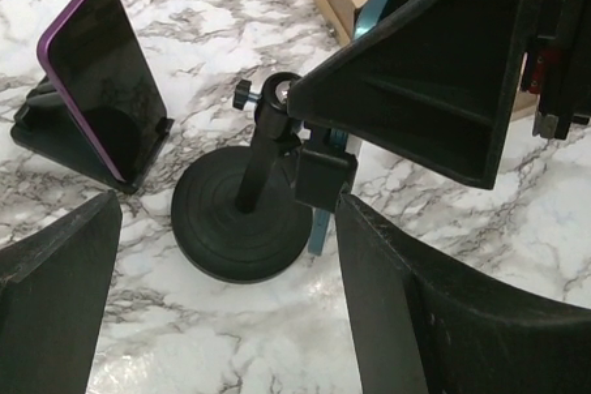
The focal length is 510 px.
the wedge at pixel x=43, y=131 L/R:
left
